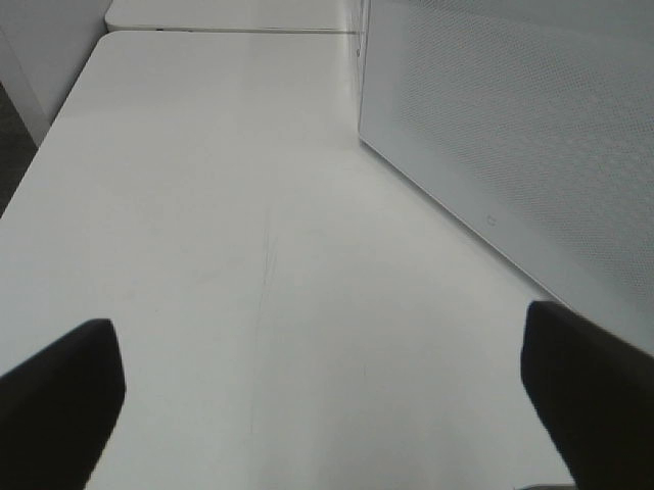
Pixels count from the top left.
nearest to cam (the spot at (204, 134)|the spot at (366, 324)) = The spot at (366, 324)
range to the spot at (49, 96) = 58.7 cm
depth of the spot at (71, 307) = 40.7 cm
depth of the spot at (313, 291) = 42.1 cm
depth at the spot at (223, 394) = 36.0 cm
